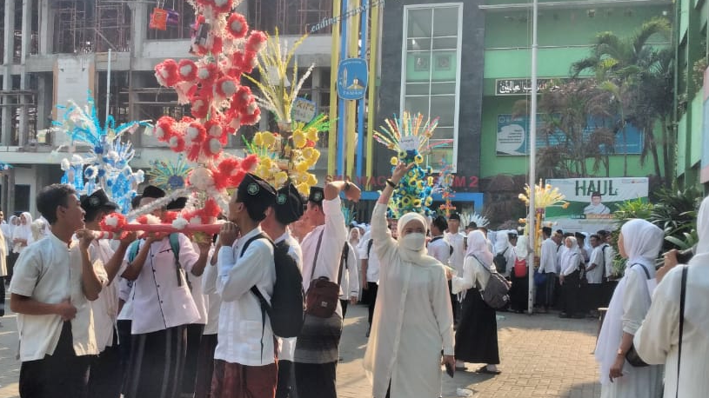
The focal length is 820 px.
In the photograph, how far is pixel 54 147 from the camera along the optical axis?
3693 cm

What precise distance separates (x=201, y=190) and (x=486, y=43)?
29.6m

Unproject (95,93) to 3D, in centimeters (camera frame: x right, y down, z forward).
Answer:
(-1164, -474, 3634)

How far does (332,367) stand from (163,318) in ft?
4.53

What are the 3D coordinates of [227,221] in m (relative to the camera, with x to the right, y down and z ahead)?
(-0.80, 0.14, 5.13)

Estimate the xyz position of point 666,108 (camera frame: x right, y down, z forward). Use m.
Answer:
(10.06, -2.92, 27.02)

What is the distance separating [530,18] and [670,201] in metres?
25.7

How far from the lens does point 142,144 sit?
35822 millimetres

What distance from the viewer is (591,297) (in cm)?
1762

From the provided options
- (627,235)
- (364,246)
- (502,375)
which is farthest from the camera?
(364,246)

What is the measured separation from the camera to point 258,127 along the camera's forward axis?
33.4m

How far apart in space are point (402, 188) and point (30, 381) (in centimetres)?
1033

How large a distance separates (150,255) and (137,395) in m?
1.08

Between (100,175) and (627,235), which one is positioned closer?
(627,235)

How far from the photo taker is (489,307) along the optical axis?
1013cm

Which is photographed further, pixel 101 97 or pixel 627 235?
pixel 101 97

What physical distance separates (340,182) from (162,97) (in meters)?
32.0

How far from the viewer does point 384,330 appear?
582 centimetres

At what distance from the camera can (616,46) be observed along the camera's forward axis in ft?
95.1

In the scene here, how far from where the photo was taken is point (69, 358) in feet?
16.0

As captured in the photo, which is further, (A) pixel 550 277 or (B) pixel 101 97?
(B) pixel 101 97

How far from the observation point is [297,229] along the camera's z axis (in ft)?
21.4

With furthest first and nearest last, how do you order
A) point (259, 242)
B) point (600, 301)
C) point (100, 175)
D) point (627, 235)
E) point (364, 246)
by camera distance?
point (600, 301) > point (364, 246) > point (100, 175) > point (627, 235) > point (259, 242)
